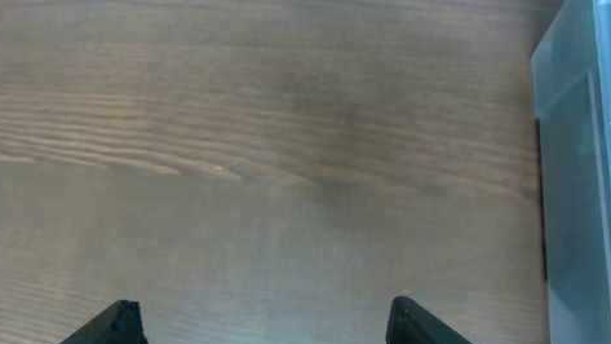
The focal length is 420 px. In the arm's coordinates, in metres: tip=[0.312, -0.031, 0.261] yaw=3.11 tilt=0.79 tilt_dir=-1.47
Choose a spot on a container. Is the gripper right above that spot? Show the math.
Container: at (579, 197)
Spot straight below the gripper: (291, 315)
Offset right in the image ≈ 0.194 m
Offset up in the image ≈ 0.075 m
Image right, in the arm's axes = (cos(yaw), sin(yaw)) = (cos(3.11), sin(3.11)) = (-1.000, 0.032)
Image up, in the arm's axes = (-sin(yaw), cos(yaw)) = (-0.032, -1.000)
Move = offset right × image right + offset up × image up = 0.194 × (-1.000, 0.032) + 0.075 × (-0.032, -1.000) = (-0.196, -0.069) m
New position = tip + move = (0.312, -0.031) + (-0.196, -0.069) = (0.116, -0.100) m
Length of the move = √((-0.196)² + (-0.069)²) = 0.208 m
Lined up (within 0.02 m)? 0.208 ≥ 0.02, so no
